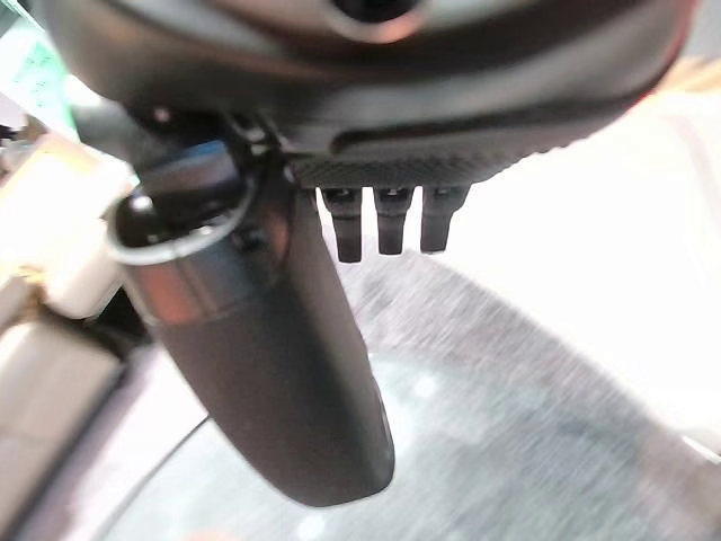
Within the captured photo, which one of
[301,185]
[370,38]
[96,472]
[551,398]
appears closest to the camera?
[370,38]

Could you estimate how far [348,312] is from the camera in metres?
0.079

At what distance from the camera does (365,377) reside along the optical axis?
3.29 inches

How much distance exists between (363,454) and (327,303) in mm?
43

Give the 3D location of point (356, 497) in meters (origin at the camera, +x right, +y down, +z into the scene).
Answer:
(-0.001, 0.056, 0.087)

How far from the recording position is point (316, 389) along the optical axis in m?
0.065

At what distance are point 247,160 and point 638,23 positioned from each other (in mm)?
52

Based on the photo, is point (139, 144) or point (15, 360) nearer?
point (139, 144)

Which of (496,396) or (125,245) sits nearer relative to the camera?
(125,245)

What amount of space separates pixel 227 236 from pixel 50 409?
4.027ft

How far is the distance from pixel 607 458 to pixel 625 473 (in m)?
0.017

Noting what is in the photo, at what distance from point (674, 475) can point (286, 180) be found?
40.4 centimetres

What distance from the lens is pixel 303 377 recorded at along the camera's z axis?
62 mm

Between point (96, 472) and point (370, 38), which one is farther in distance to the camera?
point (96, 472)

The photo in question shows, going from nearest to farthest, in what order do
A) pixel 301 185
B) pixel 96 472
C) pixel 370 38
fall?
1. pixel 370 38
2. pixel 301 185
3. pixel 96 472

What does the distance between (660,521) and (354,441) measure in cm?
35.3

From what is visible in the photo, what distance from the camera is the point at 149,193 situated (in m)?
0.047

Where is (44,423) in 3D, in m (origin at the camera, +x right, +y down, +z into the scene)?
(-0.839, 0.378, 0.888)

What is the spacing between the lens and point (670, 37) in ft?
0.138

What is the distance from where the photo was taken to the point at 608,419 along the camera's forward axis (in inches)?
13.12

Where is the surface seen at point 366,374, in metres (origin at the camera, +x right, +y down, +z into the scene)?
(0.002, 0.023, 0.084)

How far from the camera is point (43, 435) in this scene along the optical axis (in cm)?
88.7

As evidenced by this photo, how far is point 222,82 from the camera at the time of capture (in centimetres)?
4.1
